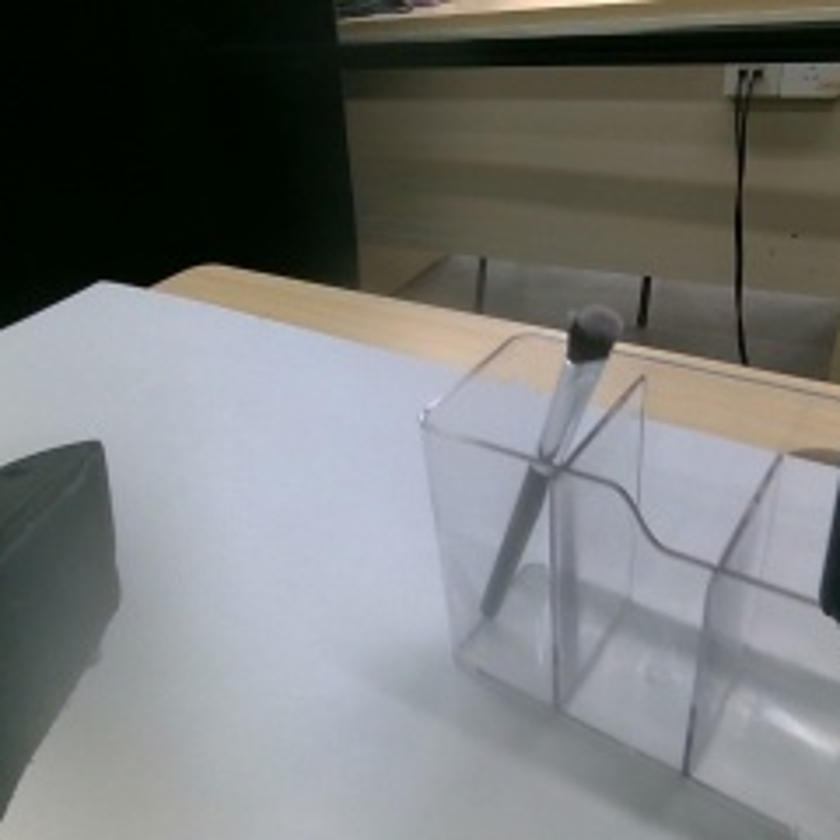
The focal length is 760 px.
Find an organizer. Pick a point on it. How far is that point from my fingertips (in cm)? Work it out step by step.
Where the fingertips would meet: pixel (461, 462), depth: about 11.2 cm
Organizer: pixel (663, 631), depth: about 19.3 cm
Ahead = object depth - fingertip depth = 19.3 - 11.2 = 8.1 cm
Right of the fingertips: about 5.8 cm
Down from the fingertips: about 4.8 cm
Distance = sqrt(ahead^2 + right^2 + down^2) = sqrt(8.1^2 + 5.8^2 + 4.8^2) = 11.1 cm
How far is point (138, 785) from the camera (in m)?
0.240
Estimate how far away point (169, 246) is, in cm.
129.0
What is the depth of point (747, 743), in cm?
19.6
